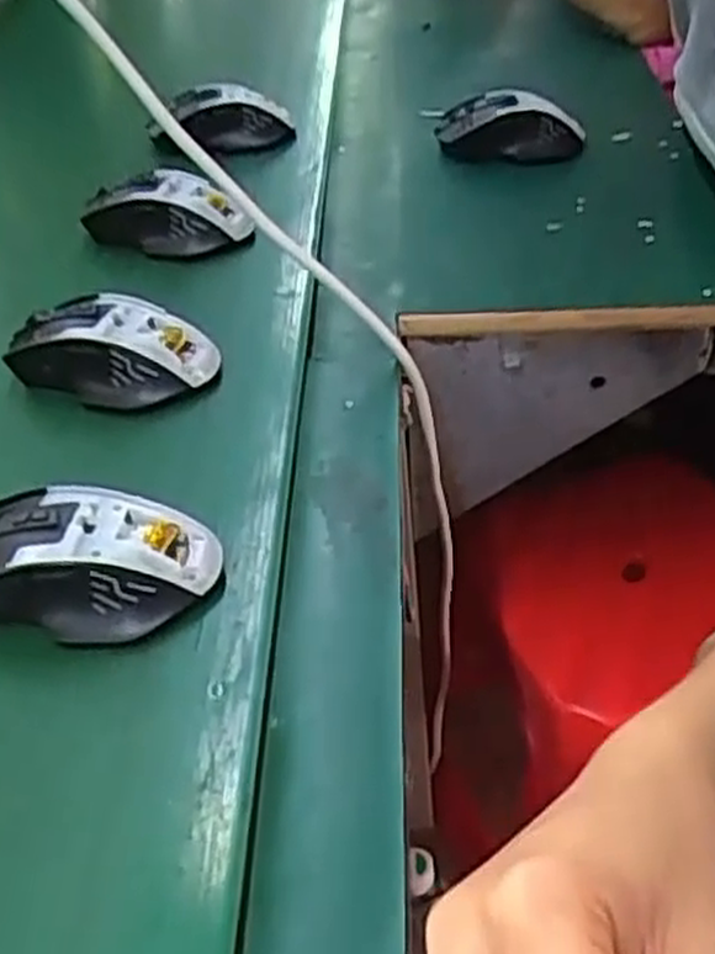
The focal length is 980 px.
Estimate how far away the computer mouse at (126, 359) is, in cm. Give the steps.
Opposite edges: (25, 322), (212, 382)
Physical size ≈ 10.8 cm
Size in the image = √((212 - 25)² + (382 - 322)²) = 196 px
Distance from the camera = focal length × physical size / size in the image = 980 × 10.8 / 196 = 54.0 cm
